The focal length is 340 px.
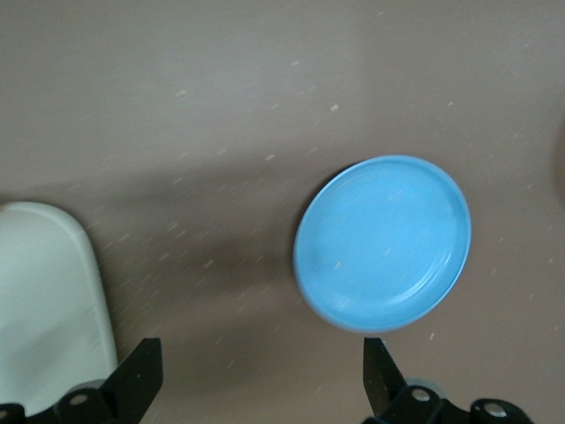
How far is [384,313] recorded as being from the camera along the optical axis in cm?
39.9

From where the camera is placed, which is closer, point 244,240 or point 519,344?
point 244,240

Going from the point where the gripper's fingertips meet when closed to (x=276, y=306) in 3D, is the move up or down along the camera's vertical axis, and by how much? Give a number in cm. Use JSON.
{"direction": "down", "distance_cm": 4.1}

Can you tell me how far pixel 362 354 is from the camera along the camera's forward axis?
427 mm

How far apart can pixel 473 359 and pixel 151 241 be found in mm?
441

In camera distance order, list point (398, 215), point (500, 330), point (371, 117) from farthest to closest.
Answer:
point (500, 330) > point (398, 215) > point (371, 117)

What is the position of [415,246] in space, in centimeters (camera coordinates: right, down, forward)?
(14.9, 3.6, 39.2)

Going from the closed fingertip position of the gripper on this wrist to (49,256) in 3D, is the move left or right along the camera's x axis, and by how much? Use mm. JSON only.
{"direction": "left", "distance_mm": 173}

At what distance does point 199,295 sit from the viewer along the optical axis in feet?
1.215

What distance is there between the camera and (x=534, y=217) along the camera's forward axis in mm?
420

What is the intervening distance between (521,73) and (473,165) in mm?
108

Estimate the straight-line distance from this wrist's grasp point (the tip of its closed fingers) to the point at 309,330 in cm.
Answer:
25.5

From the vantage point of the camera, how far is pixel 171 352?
381 mm

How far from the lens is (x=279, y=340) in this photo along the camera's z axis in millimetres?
401

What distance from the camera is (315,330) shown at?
1.333 ft

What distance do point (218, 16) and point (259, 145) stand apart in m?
0.121

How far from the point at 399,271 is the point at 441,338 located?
0.416 ft

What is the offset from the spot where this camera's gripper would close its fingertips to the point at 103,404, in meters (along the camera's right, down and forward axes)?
(-0.044, -0.006, -0.063)

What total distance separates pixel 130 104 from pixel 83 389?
0.271 m

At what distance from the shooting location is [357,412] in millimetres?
448

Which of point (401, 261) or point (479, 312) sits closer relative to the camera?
point (401, 261)

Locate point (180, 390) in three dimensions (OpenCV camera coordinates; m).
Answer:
(-0.122, 0.204, 0.396)

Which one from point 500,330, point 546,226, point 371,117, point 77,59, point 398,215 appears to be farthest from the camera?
point 500,330

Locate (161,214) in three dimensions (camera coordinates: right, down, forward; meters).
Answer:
(-0.124, -0.001, 0.342)

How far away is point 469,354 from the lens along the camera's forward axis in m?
0.456

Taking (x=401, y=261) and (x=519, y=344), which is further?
(x=519, y=344)

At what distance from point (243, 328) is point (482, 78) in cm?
37.9
